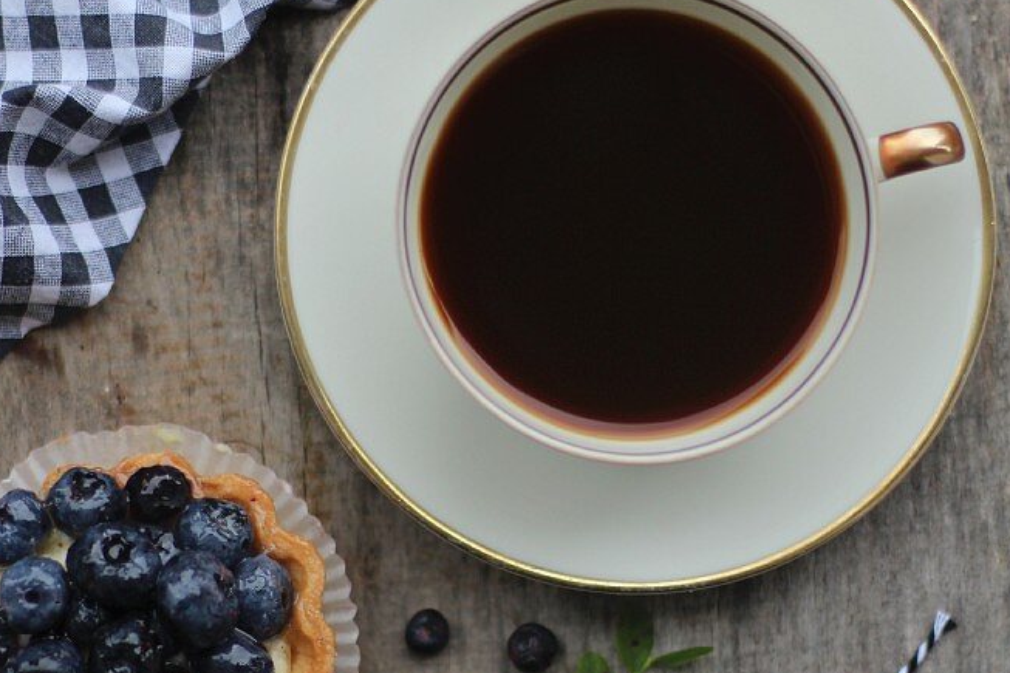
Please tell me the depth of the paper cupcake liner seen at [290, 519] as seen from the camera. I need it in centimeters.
Approximately 41.6 cm
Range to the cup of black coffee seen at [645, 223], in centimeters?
Approximately 38.5 cm
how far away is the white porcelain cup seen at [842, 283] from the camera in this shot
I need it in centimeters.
Approximately 37.9 cm
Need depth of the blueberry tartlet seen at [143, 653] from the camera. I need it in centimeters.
Approximately 38.2 cm
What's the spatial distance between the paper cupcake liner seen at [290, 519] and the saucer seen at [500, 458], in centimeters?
Approximately 5.0 cm
